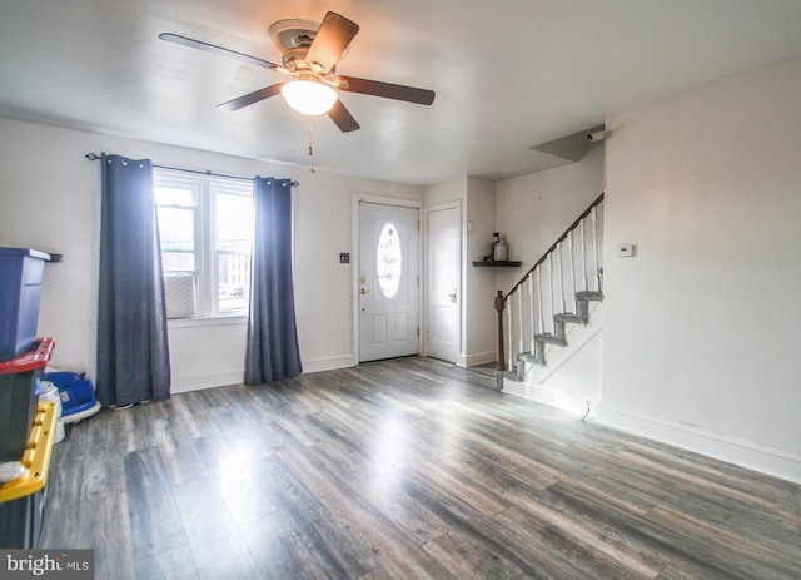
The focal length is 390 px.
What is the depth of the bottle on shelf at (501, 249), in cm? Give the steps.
Edge pixels: (500, 234), (500, 261)
Physical span ≈ 38.1 cm
Span in pixels = 261 - 234 = 27 px
Depth = focal length * physical span / span in pixels = 390 * 38.1 / 27 = 550.3 cm
